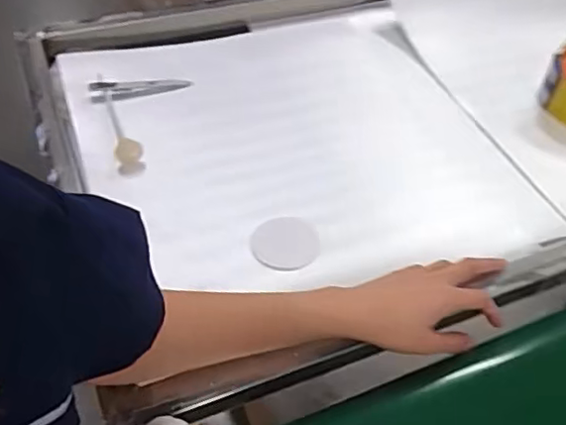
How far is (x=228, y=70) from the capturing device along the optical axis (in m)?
0.86

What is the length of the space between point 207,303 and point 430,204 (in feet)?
1.03

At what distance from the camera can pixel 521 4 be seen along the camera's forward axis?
998 millimetres

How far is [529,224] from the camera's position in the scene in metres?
0.68

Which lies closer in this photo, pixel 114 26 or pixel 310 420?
pixel 310 420

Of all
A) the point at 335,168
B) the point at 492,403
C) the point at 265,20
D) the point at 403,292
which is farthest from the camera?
the point at 265,20

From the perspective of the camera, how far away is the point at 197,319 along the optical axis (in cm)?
49.2

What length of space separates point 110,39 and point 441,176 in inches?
19.42

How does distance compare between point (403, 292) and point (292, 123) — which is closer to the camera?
point (403, 292)

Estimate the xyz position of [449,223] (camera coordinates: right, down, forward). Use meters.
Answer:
(0.184, 0.012, 0.670)

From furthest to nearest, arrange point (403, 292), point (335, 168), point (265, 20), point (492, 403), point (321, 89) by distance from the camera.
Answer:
point (265, 20), point (321, 89), point (335, 168), point (492, 403), point (403, 292)

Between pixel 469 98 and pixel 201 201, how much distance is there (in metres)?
0.42

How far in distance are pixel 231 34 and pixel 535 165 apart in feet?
1.54

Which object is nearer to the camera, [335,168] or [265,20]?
[335,168]

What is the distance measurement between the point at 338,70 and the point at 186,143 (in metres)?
0.26

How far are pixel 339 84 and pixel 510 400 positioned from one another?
47.0 cm

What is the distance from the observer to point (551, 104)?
81.3cm

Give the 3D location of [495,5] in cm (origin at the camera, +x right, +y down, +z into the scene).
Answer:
(34.9, -34.0, 99.8)

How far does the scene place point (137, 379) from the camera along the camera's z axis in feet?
1.59

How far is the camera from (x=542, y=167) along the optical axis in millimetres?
763

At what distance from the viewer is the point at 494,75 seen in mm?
902

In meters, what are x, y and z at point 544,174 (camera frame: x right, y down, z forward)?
(0.327, -0.047, 0.754)

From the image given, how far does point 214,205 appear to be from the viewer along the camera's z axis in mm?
699
